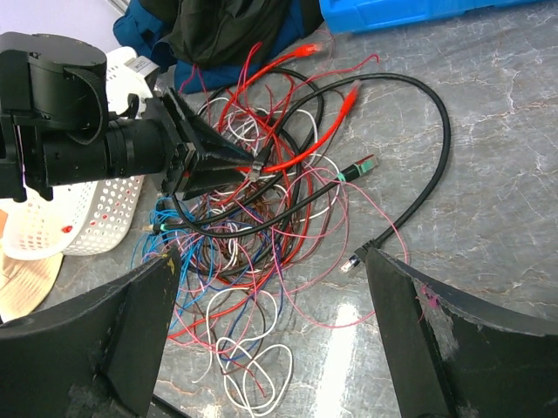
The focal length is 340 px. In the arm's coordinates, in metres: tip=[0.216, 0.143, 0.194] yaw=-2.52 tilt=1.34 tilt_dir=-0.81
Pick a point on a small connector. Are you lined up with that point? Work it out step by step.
Small connector: pixel (353, 261)
Where the gripper would land if it went straight down: (383, 311)
Error right in the image ≈ -0.021 m
Error up in the image ≈ 0.046 m
Image right, in the arm's axes = (cos(yaw), sin(yaw)) = (cos(-2.52), sin(-2.52)) = (-0.813, -0.582)
Image up, in the arm's axes = (-sin(yaw), cos(yaw)) = (0.582, -0.813)
Move = error right · image right + error up · image up = -0.021 · (-0.813, -0.582) + 0.046 · (0.582, -0.813) = (0.044, -0.025) m
Goal = tip + move = (0.216, 0.143) + (0.044, -0.025) = (0.260, 0.118) m
Distance to move = √(0.044² + (-0.025)²) = 0.051 m
Lined up (within 0.02 m)? 0.051 ≥ 0.02, so no
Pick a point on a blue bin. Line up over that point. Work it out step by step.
Blue bin: pixel (343, 15)
Where the gripper would land if it went straight down: (383, 311)
Error right in the image ≈ 0.012 m, ignoring height (the point only appears left of the landing spot because of the viewpoint)
Error up in the image ≈ 0.311 m
Image right, in the arm's axes = (cos(yaw), sin(yaw)) = (cos(-2.52), sin(-2.52)) = (-0.813, -0.582)
Image up, in the arm's axes = (-sin(yaw), cos(yaw)) = (0.582, -0.813)
Move = error right · image right + error up · image up = 0.012 · (-0.813, -0.582) + 0.311 · (0.582, -0.813) = (0.171, -0.260) m
Goal = tip + move = (0.216, 0.143) + (0.171, -0.260) = (0.387, -0.117) m
Distance to move = √(0.171² + (-0.260)²) = 0.311 m
Lined up already (within 0.02 m)? 0.311 ≥ 0.02, so no
